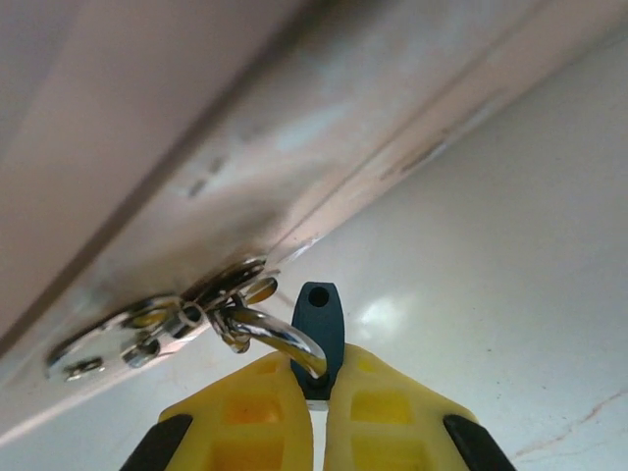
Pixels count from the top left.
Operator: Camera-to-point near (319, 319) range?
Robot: ~0.087 m.
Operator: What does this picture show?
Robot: Yellow gripper fingers hold a small dark piece with a hole in it, next to a curved silver metal loop and shiny metal hardware on an edge above a pale surface.
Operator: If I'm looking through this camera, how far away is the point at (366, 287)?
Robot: ~0.121 m.
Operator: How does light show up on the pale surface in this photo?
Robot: As a soft, bright reflection
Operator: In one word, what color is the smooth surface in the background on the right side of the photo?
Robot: White
